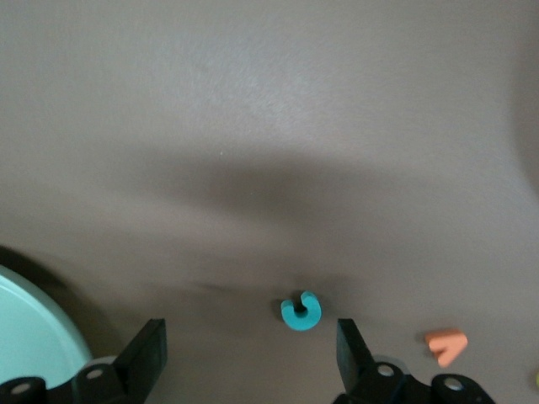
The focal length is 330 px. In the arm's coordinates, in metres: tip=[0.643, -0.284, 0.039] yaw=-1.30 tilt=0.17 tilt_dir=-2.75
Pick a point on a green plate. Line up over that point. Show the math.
Green plate: pixel (42, 344)
Where the gripper would land: (254, 287)
Offset right in the picture ≈ -0.132 m
Offset up in the picture ≈ -0.030 m
Picture right, in the arm's axes = (cos(yaw), sin(yaw)) = (cos(-1.30), sin(-1.30)) = (0.267, -0.964)
Picture up, in the arm's axes = (-sin(yaw), cos(yaw)) = (0.964, 0.267)
Move = offset right * picture right + offset up * picture up = -0.132 * (0.267, -0.964) + (-0.030) * (0.964, 0.267) = (-0.064, 0.119) m
Target = tip + move = (0.643, -0.284) + (-0.064, 0.119) = (0.579, -0.165) m
Distance to move = sqrt((-0.064)^2 + 0.119^2) = 0.135 m
Lined up before the move (within 0.02 m)? 0.135 >= 0.02, so no
